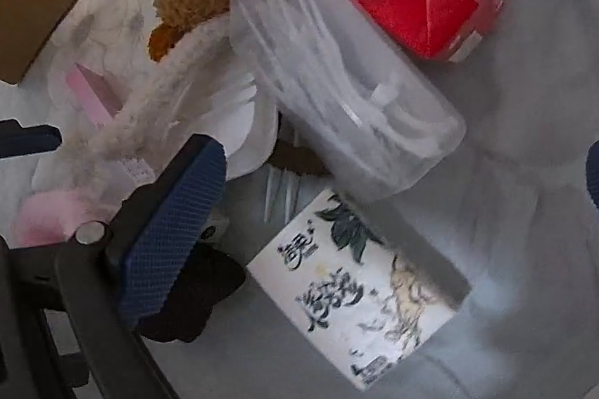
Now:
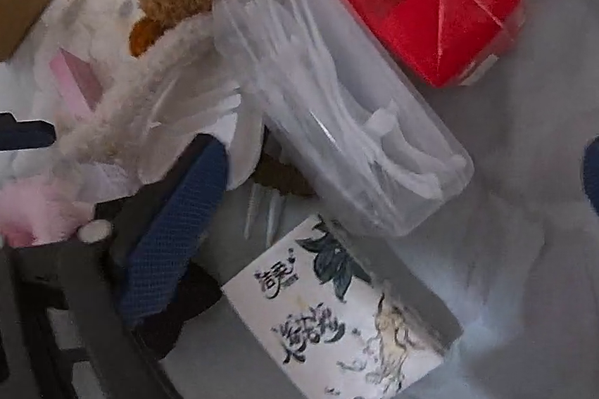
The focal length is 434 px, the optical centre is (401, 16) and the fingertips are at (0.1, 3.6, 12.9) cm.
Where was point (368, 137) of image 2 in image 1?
[374, 108]
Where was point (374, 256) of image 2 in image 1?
[384, 224]
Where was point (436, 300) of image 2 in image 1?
[444, 261]
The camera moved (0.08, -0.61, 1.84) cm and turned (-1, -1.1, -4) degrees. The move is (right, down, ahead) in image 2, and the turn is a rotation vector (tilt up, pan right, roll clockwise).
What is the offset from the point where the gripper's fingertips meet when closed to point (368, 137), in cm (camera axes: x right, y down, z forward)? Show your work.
Match in image 1: (374, 108)
Lens distortion: small
Corrected for the turn = (374, 108) rotated by (1, 1.1, 4) degrees = (376, 98)
Disparity in y = 98 - 137 = -39 px
Pixels from centre = 98 - 16 = 82 px
Depth = (focal length * move down - pixels from centre * move ahead) / disparity = (434 * (-0.61) - 82 * 1.84) / (-39) = (-264.74 - 150.88) / (-39) = -415.62 / (-39) = 10.7 cm
Right of the camera = (x - centre x) * depth / focal length = (368 - 401) * 10.7 / 434 = -0.8 cm
Down from the camera = (y - centre y) * depth / focal length = (137 - 16) * 10.7 / 434 = 3.0 cm
Offset = (right, down, depth) - fingertips = (-0.8, 3.0, 10.7) - (0.1, 3.6, 12.9) = (-0.9, -0.6, -2.2) cm
Would closing now pinch that exact spot? maybe
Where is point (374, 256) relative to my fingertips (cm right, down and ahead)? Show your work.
Match in image 1: (384, 224)
Lens distortion: too large to triangulate
Depth by eye ~ 12.7 cm
Right of the camera ~ -0.9 cm
Down from the camera ~ 7.9 cm
Offset = (right, down, depth) - fingertips = (-0.9, 7.9, 12.7) - (0.1, 3.6, 12.9) = (-1.0, 4.3, -0.2) cm
Would closing now pinch that exact spot? no
